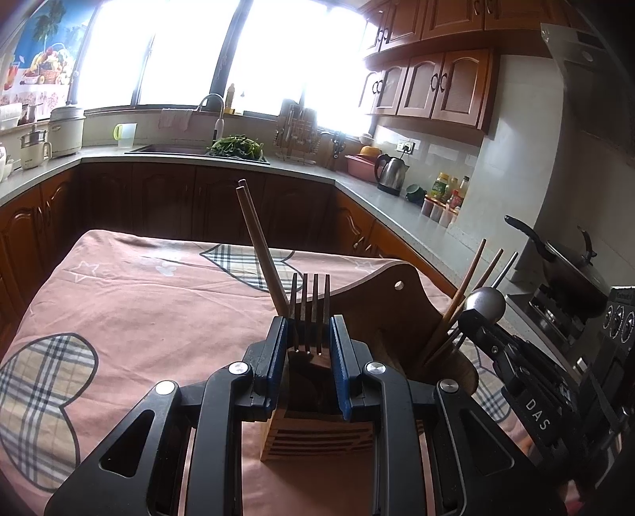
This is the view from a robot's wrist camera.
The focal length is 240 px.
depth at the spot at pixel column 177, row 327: 27.0 centimeters
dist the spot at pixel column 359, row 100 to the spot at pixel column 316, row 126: 46.2 centimeters
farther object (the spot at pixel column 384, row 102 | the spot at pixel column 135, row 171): The spot at pixel column 384, row 102
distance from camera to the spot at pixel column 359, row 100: 152.8 centimeters
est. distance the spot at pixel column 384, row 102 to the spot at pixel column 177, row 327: 160.1 centimeters
